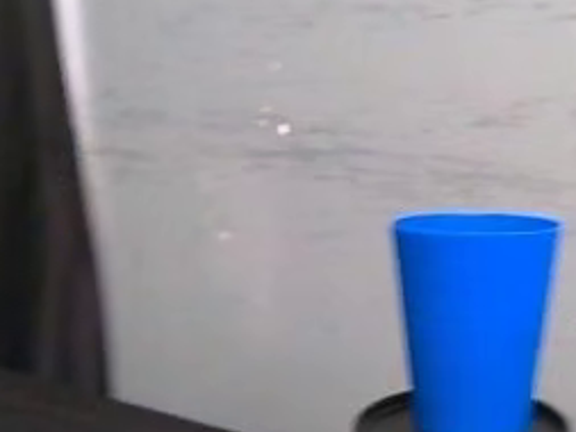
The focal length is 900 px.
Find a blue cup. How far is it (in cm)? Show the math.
Pixel: (474, 267)
Endpoints: (406, 333), (542, 333)
Size in pixels = 542 - 406 = 136 px
Actual size: about 5.0 cm
Depth = focal length * actual size / size in pixels = 900 * 5.0 / 136 = 33.1 cm
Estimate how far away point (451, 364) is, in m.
0.33
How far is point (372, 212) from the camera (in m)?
0.85
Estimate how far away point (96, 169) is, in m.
1.05
